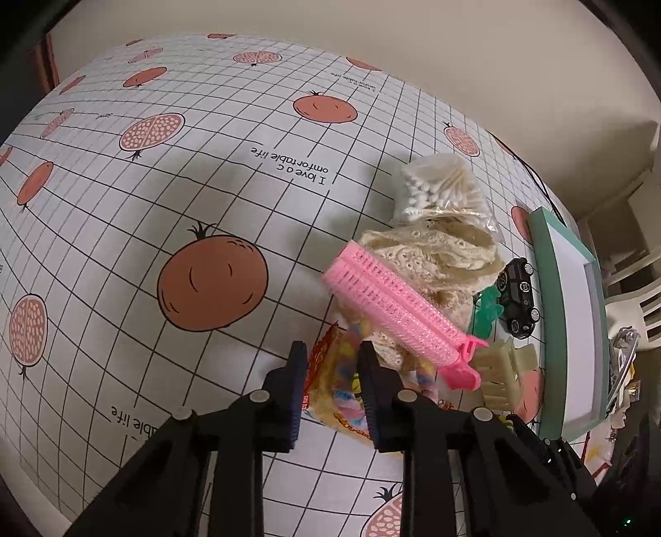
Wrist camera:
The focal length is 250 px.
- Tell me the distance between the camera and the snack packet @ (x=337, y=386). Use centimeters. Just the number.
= 11.9
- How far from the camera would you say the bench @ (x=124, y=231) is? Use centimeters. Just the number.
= 13.4
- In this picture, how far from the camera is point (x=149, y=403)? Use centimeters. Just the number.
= 10.8
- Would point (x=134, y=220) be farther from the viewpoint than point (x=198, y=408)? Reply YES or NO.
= YES.
